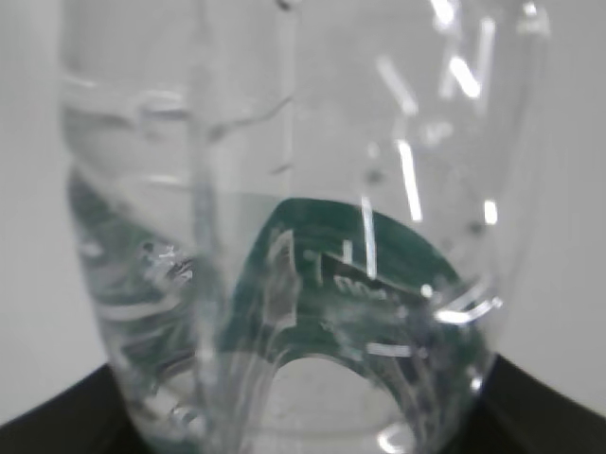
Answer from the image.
Q1. How much is the distance from point [581, 168] to point [573, 216]? In centimeters, please. Leave out the unit.
A1. 2.2

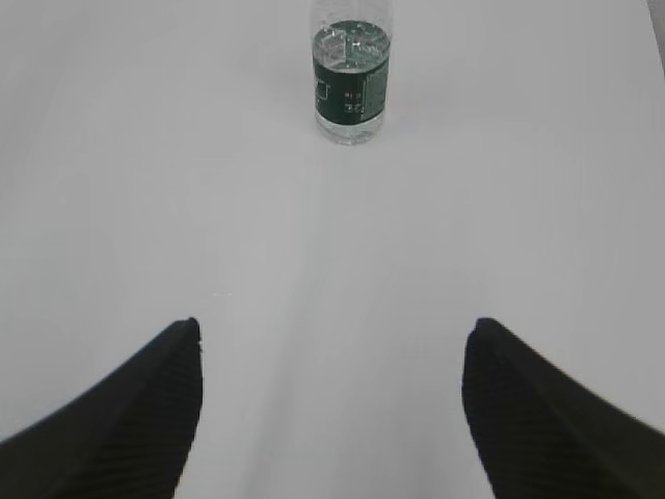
Q2. How much is the distance from point [421, 89] to point [618, 458]? In centimeters, please. Leave out the unit.
A2. 42.7

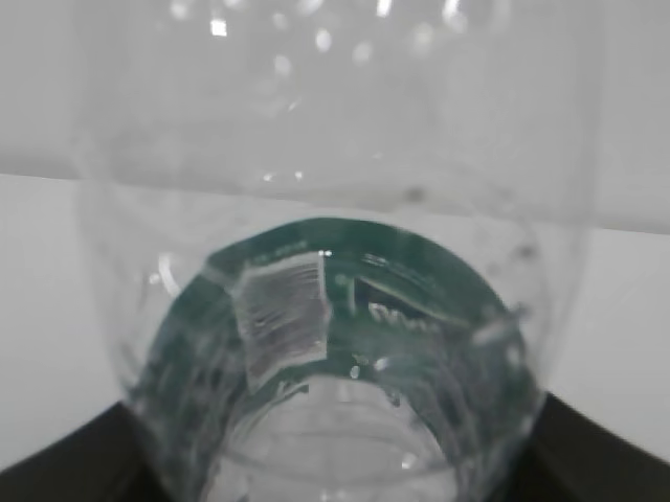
Q3. How much is the distance from point [27, 336] to point [571, 293]? In centimeters, please. Leave out the unit.
A3. 29.1

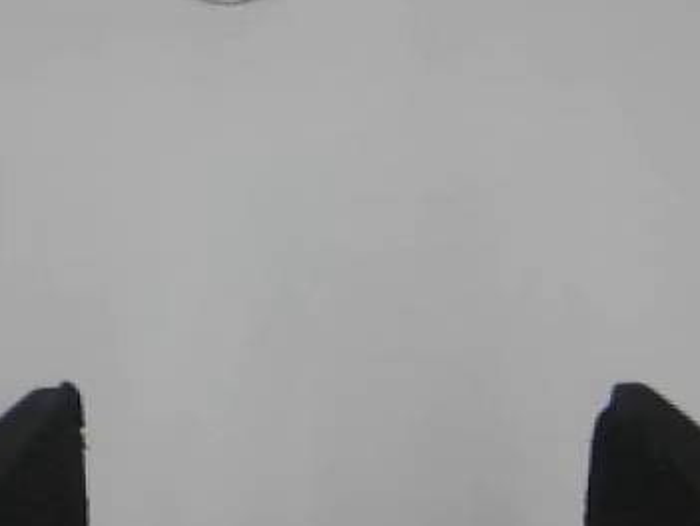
Q4. How much is the distance from point [361, 42] to point [350, 238]? In centimeters, please. Leave out the unit.
A4. 11.7

